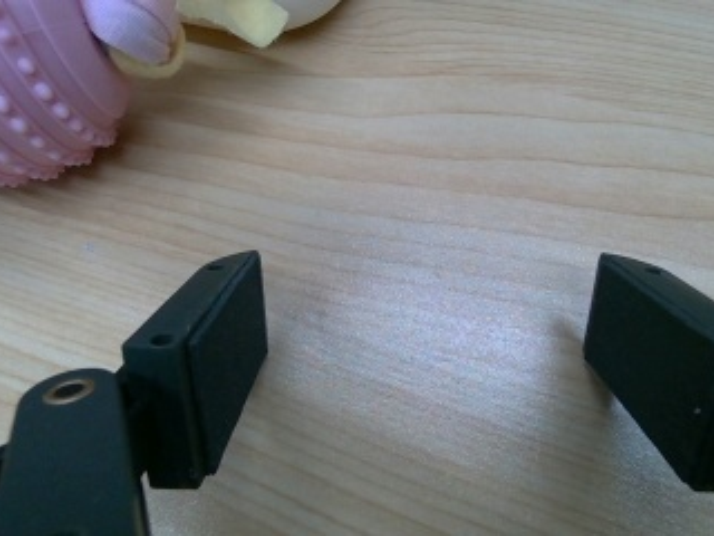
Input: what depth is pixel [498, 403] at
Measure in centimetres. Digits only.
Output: 10
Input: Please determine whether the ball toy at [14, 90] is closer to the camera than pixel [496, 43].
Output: yes
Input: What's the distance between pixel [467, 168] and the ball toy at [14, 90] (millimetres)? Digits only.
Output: 99
